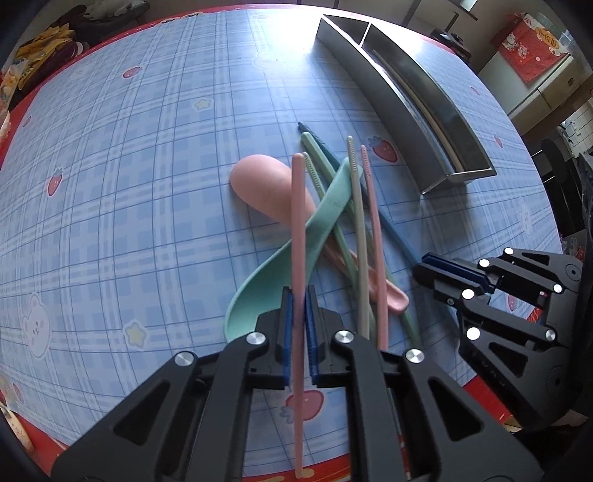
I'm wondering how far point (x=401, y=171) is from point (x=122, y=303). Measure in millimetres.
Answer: 243 millimetres
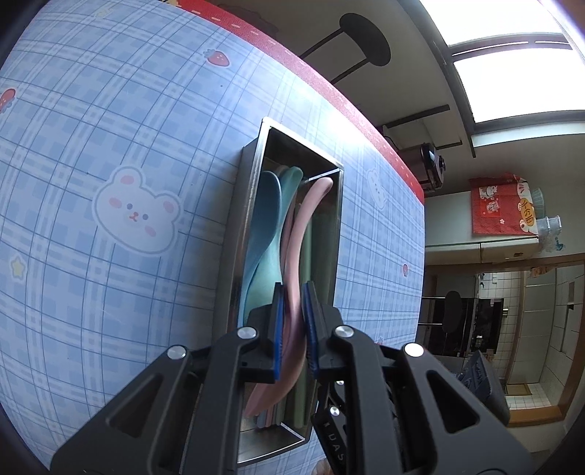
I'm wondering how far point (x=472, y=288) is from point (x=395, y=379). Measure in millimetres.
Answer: 3712 millimetres
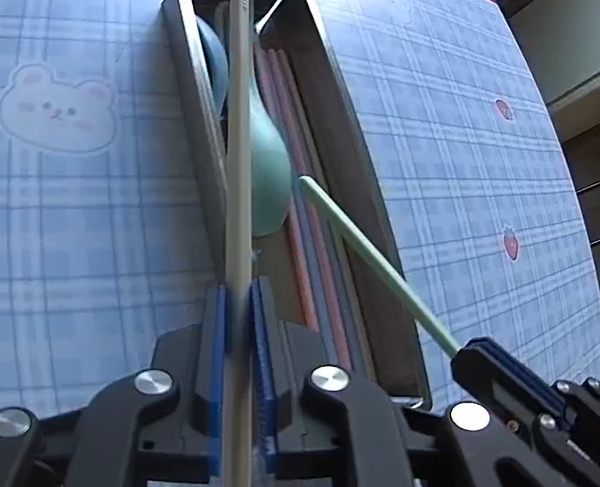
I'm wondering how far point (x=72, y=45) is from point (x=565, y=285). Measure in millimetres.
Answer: 502 millimetres
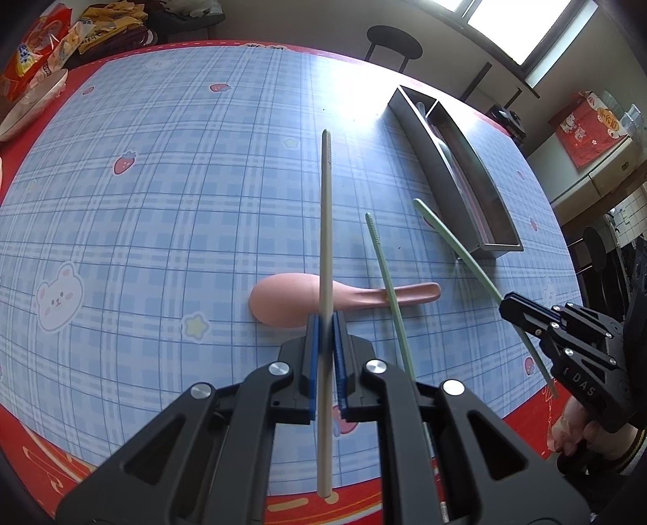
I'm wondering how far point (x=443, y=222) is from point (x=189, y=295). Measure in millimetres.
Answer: 258 millimetres
